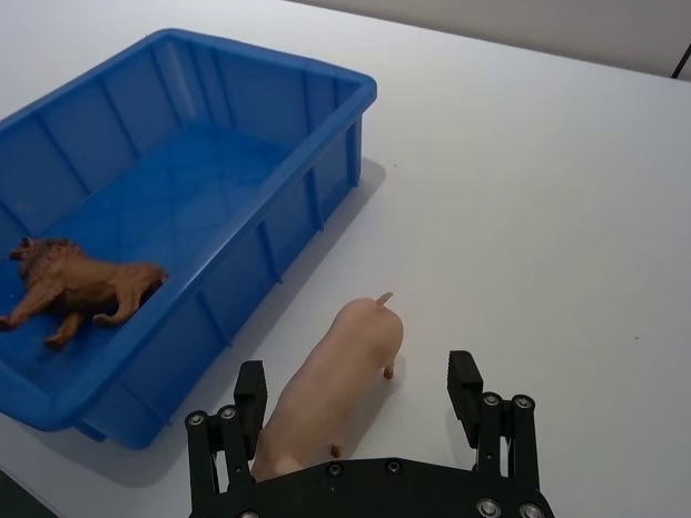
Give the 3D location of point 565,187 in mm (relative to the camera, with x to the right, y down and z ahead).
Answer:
(152, -50, 302)

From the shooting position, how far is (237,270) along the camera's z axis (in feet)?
0.69

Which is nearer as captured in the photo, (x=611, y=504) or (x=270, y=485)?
(x=270, y=485)

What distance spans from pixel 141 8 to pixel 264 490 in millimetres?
587

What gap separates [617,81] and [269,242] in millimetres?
354

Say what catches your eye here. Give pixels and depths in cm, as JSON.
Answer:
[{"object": "blue box", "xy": [269, 202], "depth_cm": 20.5}, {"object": "pale pink doll", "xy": [336, 381], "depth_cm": 17.4}, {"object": "white table", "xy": [546, 179], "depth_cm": 30.8}]

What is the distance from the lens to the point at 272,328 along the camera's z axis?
23.9 centimetres

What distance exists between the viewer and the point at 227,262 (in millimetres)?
198

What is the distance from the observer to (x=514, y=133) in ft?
1.12

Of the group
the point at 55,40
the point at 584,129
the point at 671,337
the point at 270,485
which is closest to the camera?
the point at 270,485

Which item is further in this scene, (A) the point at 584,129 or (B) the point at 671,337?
(A) the point at 584,129

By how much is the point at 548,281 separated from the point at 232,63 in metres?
0.25

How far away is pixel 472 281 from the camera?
256mm

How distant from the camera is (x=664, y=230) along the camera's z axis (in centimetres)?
27.4

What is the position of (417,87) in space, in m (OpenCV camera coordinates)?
(0.064, -0.153, 0.388)

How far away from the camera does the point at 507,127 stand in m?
0.35

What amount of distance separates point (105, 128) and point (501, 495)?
0.31 meters

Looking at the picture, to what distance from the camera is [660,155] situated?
1.050 feet
